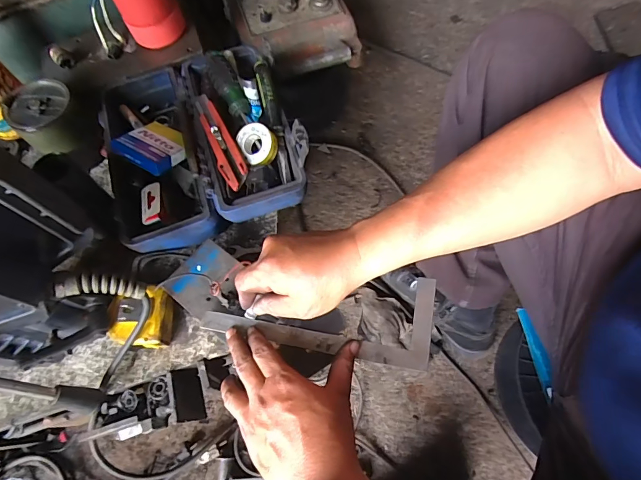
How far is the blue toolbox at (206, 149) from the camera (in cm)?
52.6
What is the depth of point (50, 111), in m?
0.492
